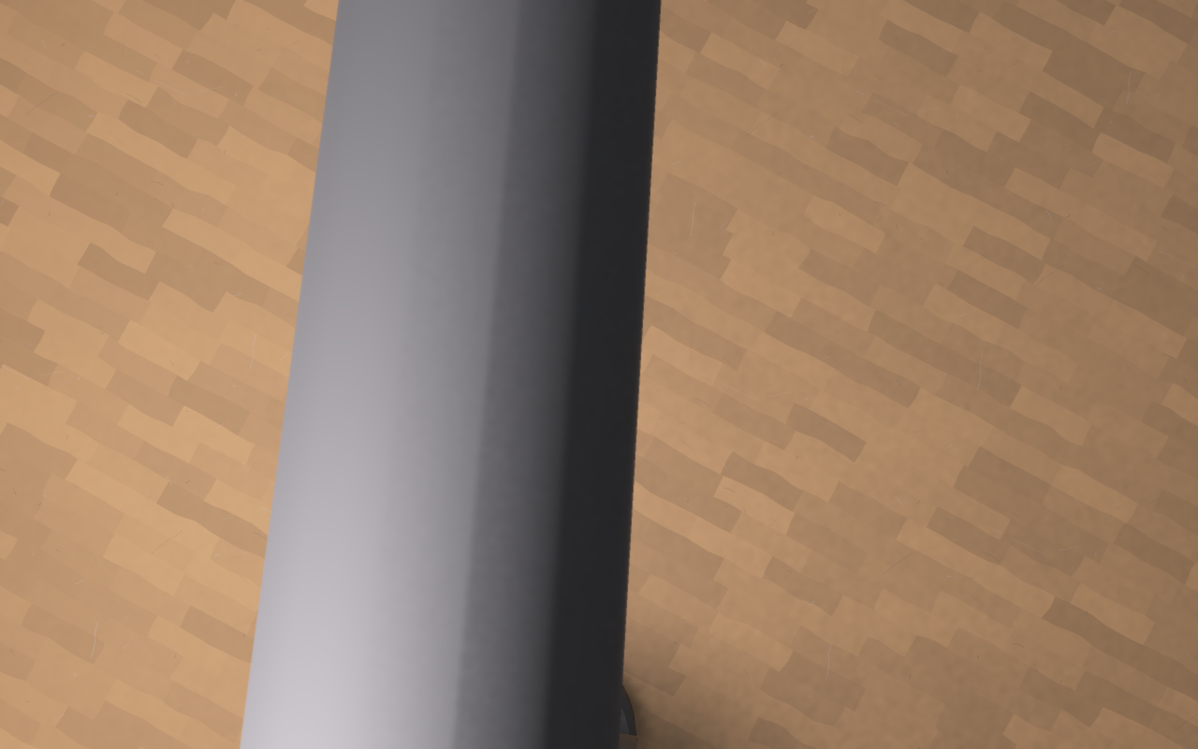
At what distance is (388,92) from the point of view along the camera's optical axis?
0.684ft

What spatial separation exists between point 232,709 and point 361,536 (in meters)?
0.61

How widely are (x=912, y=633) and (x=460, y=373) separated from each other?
608mm

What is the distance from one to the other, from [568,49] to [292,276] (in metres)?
0.57

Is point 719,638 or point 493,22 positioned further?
point 719,638

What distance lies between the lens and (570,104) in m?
0.21

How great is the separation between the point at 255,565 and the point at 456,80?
0.59 m

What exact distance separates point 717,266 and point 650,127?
1.749ft

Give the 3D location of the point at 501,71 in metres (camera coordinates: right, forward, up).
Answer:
(-0.015, 0.206, 0.046)

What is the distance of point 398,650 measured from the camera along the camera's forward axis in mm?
182

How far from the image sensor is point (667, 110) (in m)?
0.77

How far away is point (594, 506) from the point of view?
0.20 metres

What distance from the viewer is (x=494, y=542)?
187 millimetres

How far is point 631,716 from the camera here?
71.7cm

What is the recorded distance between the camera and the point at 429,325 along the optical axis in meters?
0.20

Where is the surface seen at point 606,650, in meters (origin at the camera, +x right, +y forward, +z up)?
(0.001, 0.197, -0.040)

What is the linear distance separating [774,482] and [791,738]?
141 millimetres

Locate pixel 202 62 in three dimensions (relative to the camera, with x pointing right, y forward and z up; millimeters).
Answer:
(-224, 766, 176)

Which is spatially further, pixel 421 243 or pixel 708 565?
pixel 708 565

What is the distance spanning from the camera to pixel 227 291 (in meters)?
0.76
